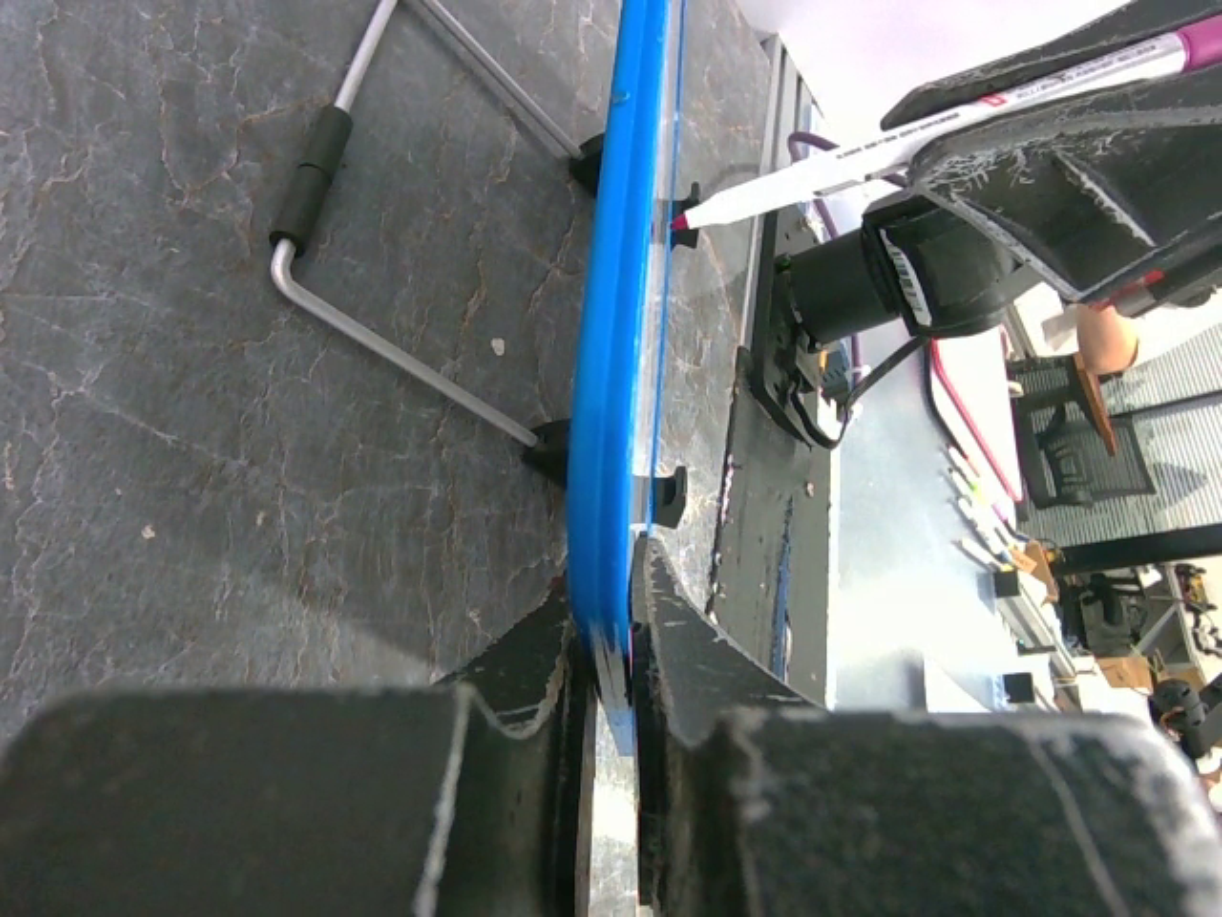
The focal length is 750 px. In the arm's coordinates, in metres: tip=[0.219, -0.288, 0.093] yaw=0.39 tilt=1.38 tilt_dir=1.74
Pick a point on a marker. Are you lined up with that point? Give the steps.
Marker: at (1190, 48)
Where the gripper would land if lowered vertically: (362, 621)
Error right in the picture: about 0.077 m
Error up in the picture: about 0.119 m
Picture right, in the arm's axes = (cos(yaw), sin(yaw)) = (cos(0.39), sin(0.39)) = (0.925, 0.380)
Picture up, in the arm's axes = (-sin(yaw), cos(yaw)) = (-0.380, 0.925)
Move = error right * picture right + error up * picture up = 0.077 * (0.925, 0.380) + 0.119 * (-0.380, 0.925) = (0.026, 0.139) m
Target = tip + move = (0.219, -0.288) + (0.026, 0.139) = (0.245, -0.149) m
Distance to move = sqrt(0.026^2 + 0.139^2) = 0.141 m
Lined up (within 0.02 m)? 0.141 >= 0.02, so no
